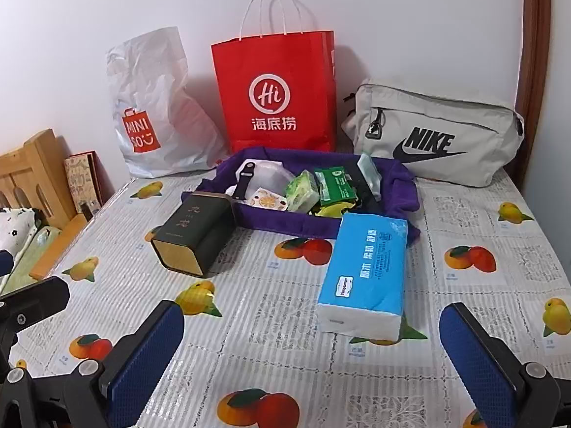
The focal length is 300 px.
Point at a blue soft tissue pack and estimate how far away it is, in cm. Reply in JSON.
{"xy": [368, 271], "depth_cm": 32.2}
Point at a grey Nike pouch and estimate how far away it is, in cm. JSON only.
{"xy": [434, 138], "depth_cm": 53.0}
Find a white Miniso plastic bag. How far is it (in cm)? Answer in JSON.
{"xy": [154, 114], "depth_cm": 52.0}
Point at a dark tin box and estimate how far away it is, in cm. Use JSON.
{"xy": [195, 234], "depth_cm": 38.6}
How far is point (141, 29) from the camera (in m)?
0.587
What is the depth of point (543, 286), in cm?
34.0
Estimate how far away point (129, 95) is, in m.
0.495
